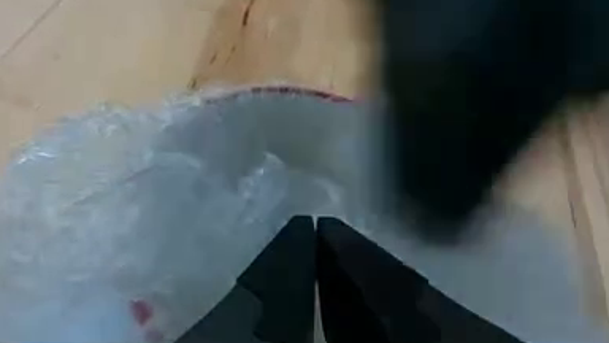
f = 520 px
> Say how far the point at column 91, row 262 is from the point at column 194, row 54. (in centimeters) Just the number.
18.7
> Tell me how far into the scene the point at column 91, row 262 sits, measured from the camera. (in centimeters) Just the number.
11.3
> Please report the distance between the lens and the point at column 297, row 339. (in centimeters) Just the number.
6.1
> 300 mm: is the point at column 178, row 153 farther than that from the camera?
no
